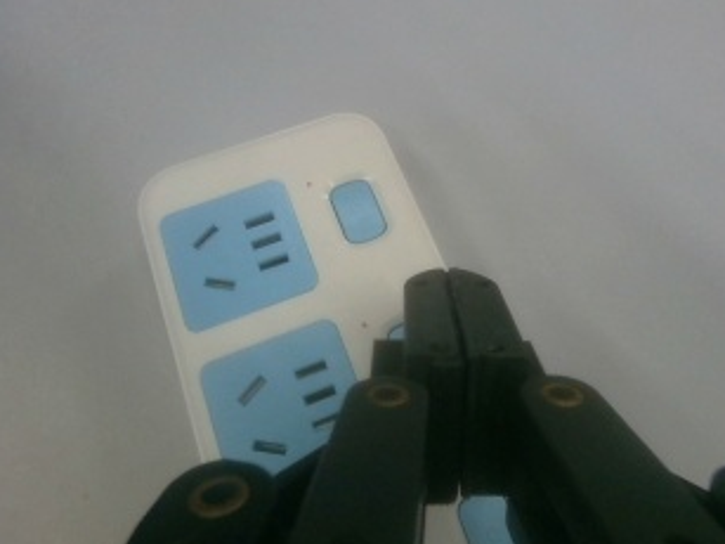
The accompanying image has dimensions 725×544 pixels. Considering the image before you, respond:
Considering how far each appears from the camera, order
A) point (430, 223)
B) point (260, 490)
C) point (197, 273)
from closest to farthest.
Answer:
point (260, 490) < point (197, 273) < point (430, 223)

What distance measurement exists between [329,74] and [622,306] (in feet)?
0.424

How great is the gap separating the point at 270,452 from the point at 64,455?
7.0 cm

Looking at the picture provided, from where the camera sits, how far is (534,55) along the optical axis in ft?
0.620

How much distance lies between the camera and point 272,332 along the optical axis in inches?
5.01

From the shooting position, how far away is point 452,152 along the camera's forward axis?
17.6 centimetres

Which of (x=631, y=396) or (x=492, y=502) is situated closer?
(x=492, y=502)

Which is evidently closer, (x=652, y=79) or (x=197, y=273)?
(x=197, y=273)

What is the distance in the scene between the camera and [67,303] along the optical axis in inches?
6.43

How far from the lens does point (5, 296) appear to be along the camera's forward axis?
0.165 metres

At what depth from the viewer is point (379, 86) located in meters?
0.186

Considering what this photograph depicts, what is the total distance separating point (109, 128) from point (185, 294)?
87 mm

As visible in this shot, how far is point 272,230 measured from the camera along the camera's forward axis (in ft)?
0.449

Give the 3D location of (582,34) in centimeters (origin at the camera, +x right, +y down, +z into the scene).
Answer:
(8.5, -9.1, 19.2)

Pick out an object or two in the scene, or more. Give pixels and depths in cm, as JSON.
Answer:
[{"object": "power strip", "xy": [256, 306], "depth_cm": 13.0}]

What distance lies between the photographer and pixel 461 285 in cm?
9.6

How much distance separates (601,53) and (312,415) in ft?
0.554

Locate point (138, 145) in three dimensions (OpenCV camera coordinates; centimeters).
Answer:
(-7.6, -4.3, 18.2)
